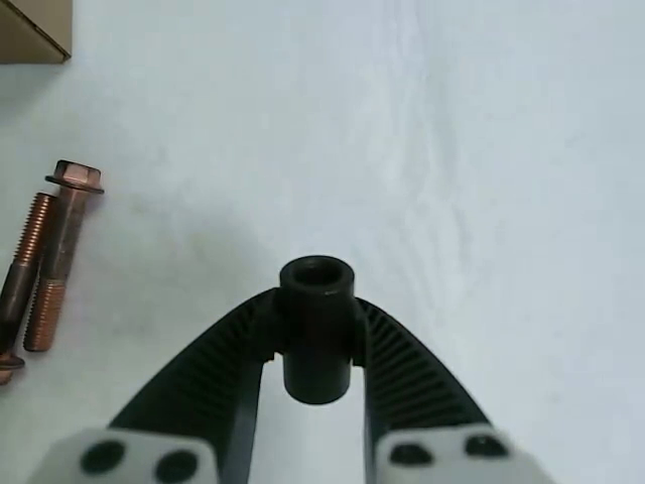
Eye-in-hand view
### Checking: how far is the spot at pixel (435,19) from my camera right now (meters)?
Around 0.187 meters

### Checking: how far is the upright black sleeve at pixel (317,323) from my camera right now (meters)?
Around 0.121 meters

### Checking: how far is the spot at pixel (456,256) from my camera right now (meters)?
Around 0.182 meters

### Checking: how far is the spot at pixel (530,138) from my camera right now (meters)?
Around 0.184 meters

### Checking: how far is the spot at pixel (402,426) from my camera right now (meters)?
Around 0.084 meters

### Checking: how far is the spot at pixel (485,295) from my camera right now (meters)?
Around 0.181 meters

